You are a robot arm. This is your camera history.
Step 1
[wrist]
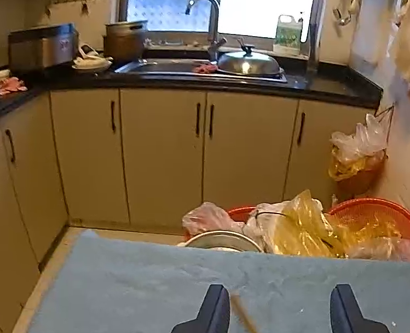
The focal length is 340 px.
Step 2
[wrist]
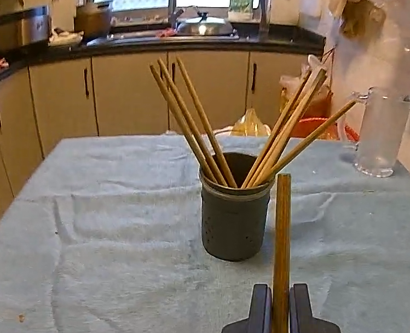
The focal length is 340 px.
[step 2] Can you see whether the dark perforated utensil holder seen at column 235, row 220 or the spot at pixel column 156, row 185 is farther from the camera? The spot at pixel column 156, row 185.
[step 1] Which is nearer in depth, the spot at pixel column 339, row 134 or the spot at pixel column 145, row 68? The spot at pixel column 339, row 134.
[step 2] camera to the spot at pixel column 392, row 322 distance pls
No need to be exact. 28 cm.
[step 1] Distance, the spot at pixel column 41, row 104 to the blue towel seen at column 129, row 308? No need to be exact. 121 cm.
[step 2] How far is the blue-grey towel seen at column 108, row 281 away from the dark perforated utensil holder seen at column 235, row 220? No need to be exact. 16 cm.
